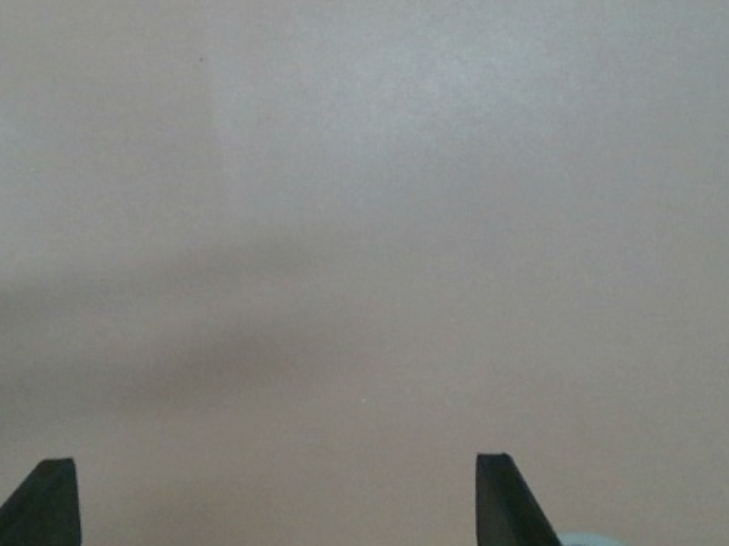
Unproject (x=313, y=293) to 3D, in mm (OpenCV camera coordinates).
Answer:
(-49, 18, 645)

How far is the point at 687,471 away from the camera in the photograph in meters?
0.688

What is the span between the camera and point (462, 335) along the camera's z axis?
0.661 meters

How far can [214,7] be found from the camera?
1.952 feet

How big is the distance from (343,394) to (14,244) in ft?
1.145

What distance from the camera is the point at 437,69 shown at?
61.2 centimetres

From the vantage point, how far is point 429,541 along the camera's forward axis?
0.695 metres

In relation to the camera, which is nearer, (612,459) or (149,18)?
(149,18)

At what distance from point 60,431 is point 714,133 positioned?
68.9cm

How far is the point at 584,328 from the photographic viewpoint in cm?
66.6

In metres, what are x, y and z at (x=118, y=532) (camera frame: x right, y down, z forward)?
(-0.247, 0.258, 0.679)

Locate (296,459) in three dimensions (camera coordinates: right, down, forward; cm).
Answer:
(-6.7, 17.9, 66.5)

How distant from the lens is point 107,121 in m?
0.608

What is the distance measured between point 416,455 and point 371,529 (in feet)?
0.280

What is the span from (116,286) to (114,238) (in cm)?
4.5

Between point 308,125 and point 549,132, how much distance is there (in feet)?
0.728

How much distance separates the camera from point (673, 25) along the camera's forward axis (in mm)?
621

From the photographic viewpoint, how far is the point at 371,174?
629 mm

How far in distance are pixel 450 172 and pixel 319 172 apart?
0.122 m
